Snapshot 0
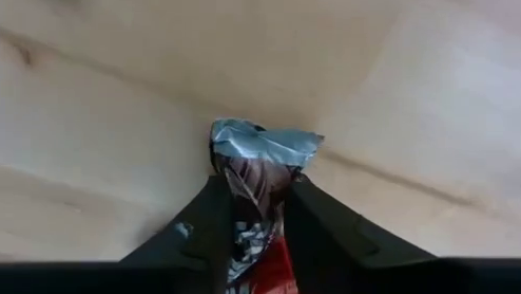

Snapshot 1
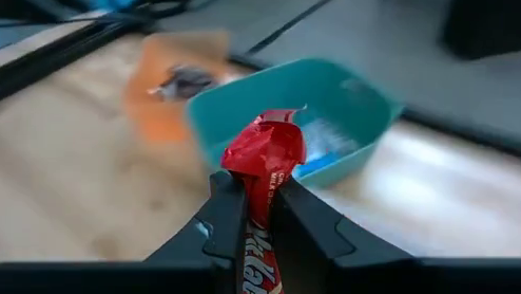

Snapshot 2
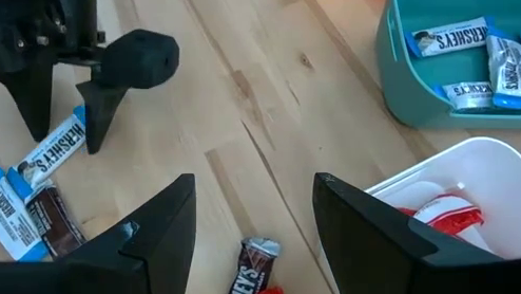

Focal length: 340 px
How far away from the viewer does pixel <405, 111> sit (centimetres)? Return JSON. {"value_cm": 29.4}
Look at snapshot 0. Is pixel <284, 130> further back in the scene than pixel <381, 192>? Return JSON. {"value": false}
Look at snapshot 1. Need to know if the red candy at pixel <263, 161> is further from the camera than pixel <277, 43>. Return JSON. {"value": false}
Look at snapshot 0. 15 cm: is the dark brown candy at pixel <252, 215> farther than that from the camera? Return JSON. {"value": false}
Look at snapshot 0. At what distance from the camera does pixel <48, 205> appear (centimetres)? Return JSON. {"value_cm": 11.1}
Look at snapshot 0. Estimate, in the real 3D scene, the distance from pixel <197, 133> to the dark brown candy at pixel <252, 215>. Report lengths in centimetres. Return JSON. {"value_cm": 2.8}
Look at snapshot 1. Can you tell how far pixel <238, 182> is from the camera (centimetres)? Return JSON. {"value_cm": 9.7}
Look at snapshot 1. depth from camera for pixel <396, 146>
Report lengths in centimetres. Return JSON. {"value_cm": 43.5}
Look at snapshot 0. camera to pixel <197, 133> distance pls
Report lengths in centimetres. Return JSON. {"value_cm": 9.8}
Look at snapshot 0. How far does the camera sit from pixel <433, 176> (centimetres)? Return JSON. {"value_cm": 11.3}
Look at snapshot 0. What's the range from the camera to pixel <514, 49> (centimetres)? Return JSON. {"value_cm": 9.0}
